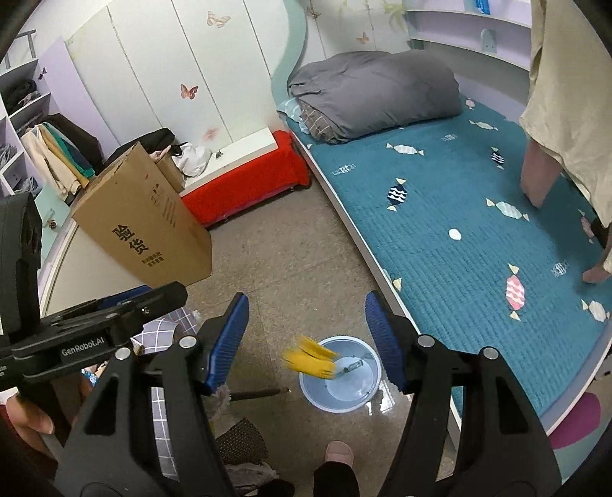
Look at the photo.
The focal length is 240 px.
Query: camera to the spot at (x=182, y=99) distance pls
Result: Its depth is about 46.3 inches.
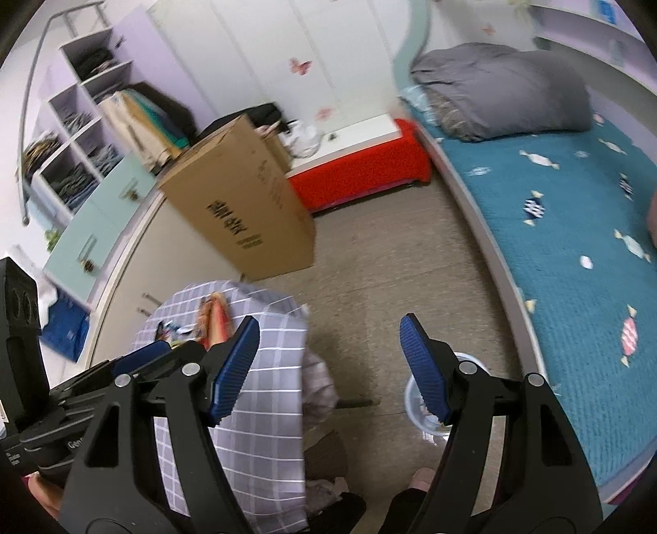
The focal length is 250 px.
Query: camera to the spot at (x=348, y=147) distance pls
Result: Its depth is about 50.6 inches.
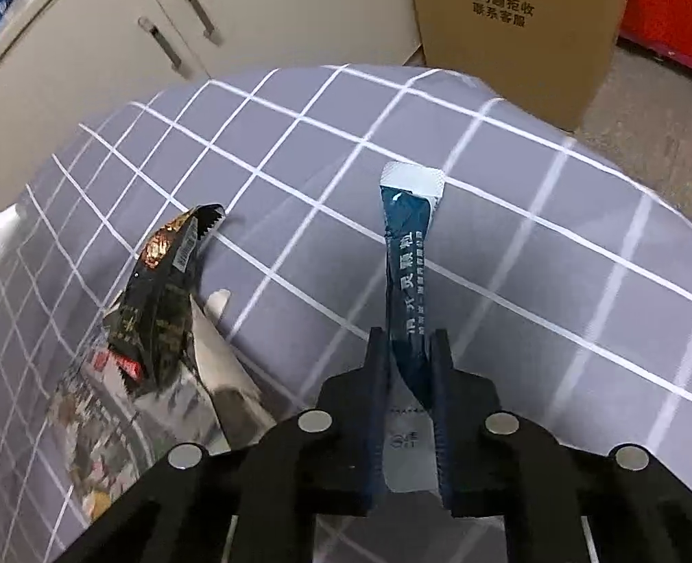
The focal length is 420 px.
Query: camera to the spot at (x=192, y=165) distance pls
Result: Its depth is about 7.9 inches.
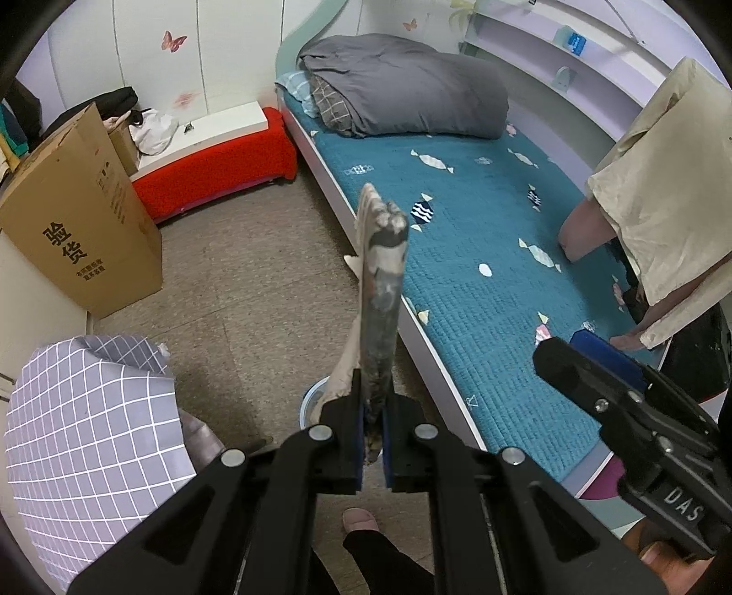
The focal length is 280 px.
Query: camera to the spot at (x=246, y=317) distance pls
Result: Its depth is about 40.4 inches.
